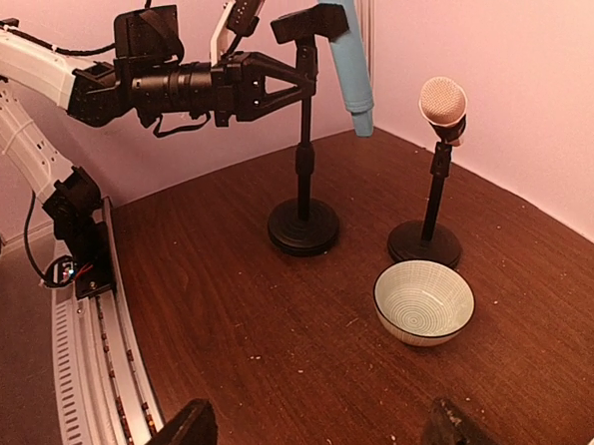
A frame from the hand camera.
- After turning the printed photo 360 degrees, which side of the blue microphone at column 346, row 49 is the cream microphone at column 442, row 98 on, left or right?
= right
- If a finger tracing straight across the picture must touch the cream microphone at column 442, row 98 before the blue microphone at column 346, row 49, does it start from the right or left?
= right
- If you pull the patterned bowl at column 424, row 303 toward the centre of the photo, on which side of it are you, right or left?
= left
